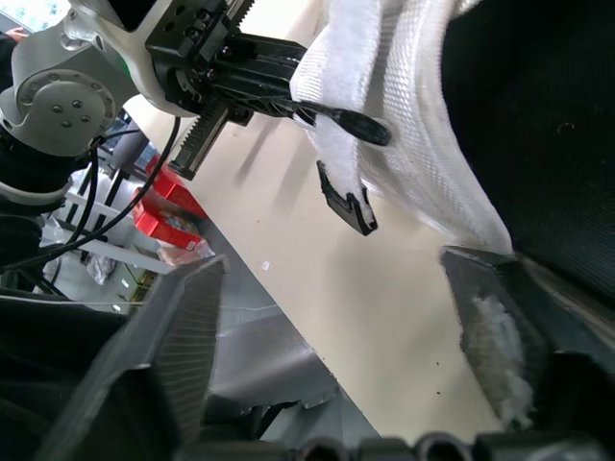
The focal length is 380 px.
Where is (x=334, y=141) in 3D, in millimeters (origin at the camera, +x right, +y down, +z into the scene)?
(6, -24, 99)

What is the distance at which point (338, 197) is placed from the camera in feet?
0.39

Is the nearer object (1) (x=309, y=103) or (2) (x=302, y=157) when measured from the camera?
(1) (x=309, y=103)

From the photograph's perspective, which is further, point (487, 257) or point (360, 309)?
point (360, 309)

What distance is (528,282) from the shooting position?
71mm

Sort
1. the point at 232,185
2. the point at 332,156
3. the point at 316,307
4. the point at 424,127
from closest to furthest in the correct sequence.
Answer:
1. the point at 424,127
2. the point at 332,156
3. the point at 316,307
4. the point at 232,185

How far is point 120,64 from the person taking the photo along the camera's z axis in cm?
19.5

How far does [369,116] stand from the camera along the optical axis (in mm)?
83

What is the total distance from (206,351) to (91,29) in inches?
6.94

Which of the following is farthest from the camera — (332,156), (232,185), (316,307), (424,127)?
(232,185)

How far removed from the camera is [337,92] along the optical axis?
87 millimetres

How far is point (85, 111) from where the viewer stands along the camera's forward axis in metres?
0.21

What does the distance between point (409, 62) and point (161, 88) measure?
14.8cm

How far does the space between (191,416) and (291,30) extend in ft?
0.78

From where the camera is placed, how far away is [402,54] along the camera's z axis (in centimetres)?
7.2

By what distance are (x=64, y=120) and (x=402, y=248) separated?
204 millimetres

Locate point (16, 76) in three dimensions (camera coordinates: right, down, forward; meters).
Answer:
(-0.154, -0.082, 0.194)

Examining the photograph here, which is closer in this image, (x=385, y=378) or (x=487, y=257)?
(x=487, y=257)

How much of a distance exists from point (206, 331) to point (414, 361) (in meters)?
0.07

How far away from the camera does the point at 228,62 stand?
0.541ft

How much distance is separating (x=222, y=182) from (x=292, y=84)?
0.14 m

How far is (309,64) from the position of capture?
3.94 inches

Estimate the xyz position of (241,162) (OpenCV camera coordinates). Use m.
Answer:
(-0.042, -0.043, 0.232)
